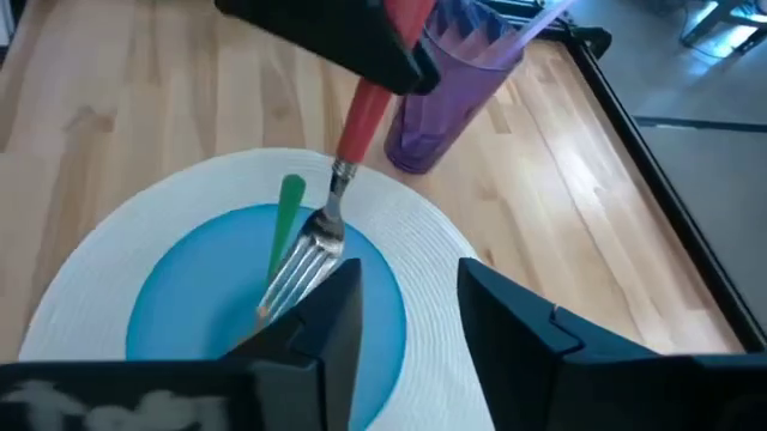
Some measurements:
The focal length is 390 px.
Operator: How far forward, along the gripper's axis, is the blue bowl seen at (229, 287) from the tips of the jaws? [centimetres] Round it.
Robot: 16
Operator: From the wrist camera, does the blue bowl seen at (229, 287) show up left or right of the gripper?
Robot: left
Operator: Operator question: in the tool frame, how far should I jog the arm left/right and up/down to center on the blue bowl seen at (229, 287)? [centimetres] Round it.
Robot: left: 13; down: 10
